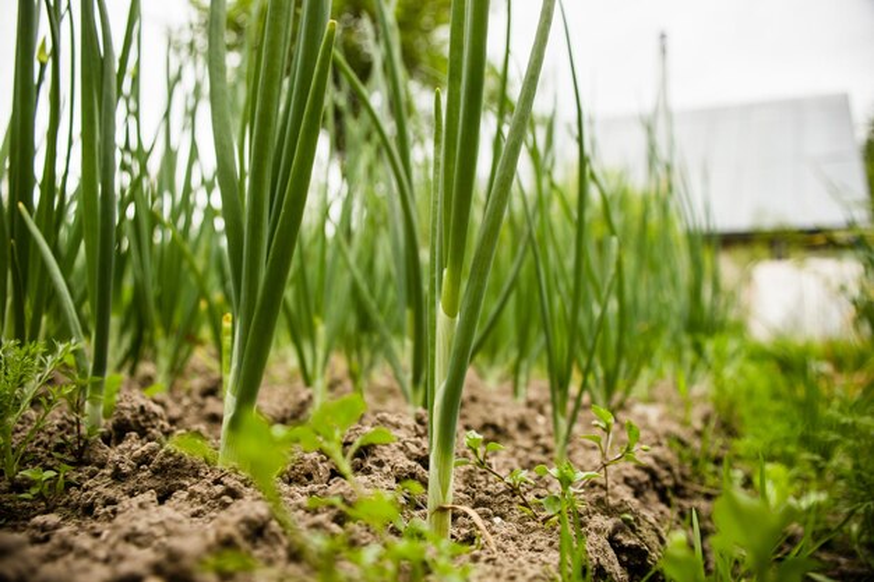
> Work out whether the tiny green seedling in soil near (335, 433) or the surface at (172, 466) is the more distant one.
the surface at (172, 466)
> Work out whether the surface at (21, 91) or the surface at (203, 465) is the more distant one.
the surface at (21, 91)
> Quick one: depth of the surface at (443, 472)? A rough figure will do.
approx. 0.45 meters
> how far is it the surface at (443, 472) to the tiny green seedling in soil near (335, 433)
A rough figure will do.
approx. 0.10 meters
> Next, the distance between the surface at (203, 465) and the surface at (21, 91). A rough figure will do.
approx. 0.28 meters
